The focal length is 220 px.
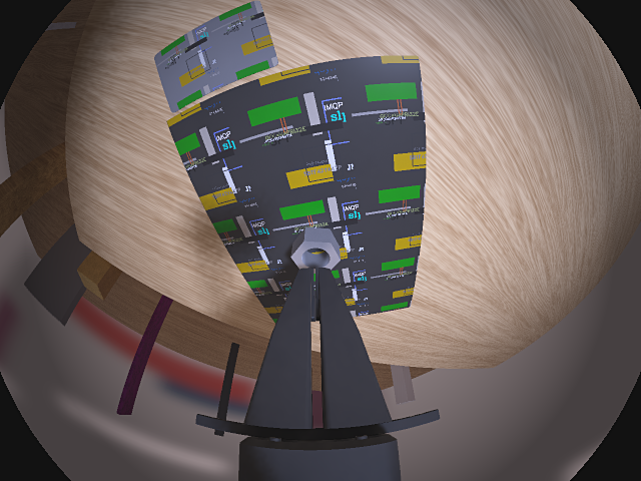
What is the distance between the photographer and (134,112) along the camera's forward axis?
0.346 ft

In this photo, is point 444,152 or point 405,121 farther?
point 444,152

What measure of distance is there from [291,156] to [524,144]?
206 mm

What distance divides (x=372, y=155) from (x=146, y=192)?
19.7 centimetres

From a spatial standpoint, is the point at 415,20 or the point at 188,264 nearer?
the point at 415,20

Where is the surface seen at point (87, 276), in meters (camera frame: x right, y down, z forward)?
(-1.479, 0.226, 0.775)

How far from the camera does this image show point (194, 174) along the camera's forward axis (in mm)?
132

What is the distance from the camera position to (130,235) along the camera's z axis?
0.183 metres

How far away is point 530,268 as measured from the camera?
0.729 feet

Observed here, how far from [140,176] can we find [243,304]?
188 mm

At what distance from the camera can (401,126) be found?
0.114 meters

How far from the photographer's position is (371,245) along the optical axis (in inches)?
6.78

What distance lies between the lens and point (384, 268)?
0.189m

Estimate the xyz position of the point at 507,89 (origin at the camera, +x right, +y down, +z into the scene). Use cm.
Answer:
(14.7, -11.9, 9.3)

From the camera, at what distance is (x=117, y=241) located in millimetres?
188

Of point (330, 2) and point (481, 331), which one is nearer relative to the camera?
point (330, 2)

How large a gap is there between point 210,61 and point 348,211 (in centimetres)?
14.6
